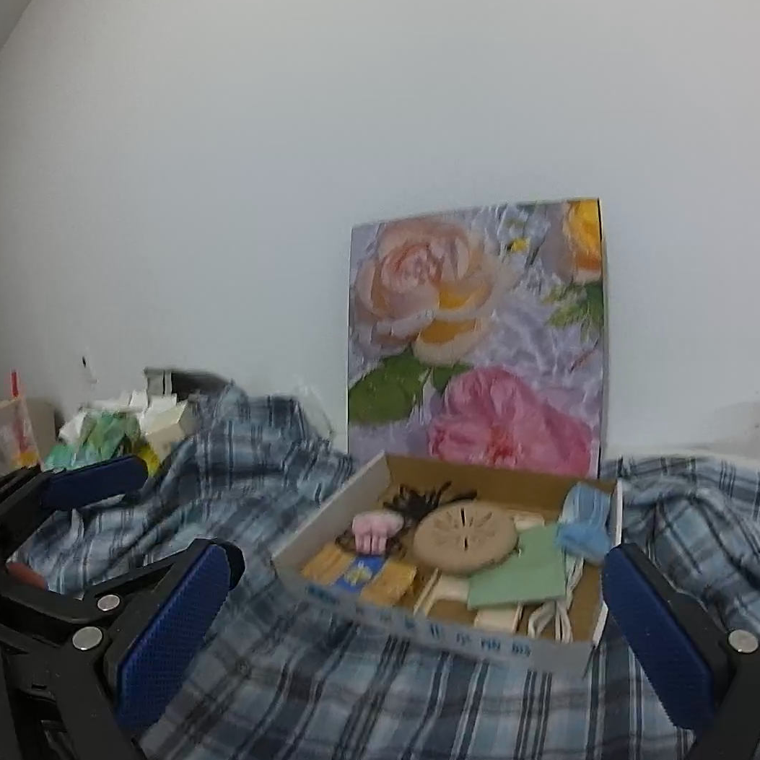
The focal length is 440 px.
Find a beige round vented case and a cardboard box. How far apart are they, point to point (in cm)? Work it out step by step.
Beige round vented case: at (468, 538), depth ≈ 33.7 cm
Cardboard box: at (527, 492), depth ≈ 40.2 cm
Offset across the image ≈ 6.9 cm
Depth offset = 40.2 - 33.7 = 6.5 cm
Distance = sqrt(offset across the image^2 + depth offset^2) = sqrt(6.9^2 + 6.5^2) = 9.5 cm
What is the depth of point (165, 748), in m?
0.186
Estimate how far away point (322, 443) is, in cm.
55.9
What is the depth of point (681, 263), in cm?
42.1
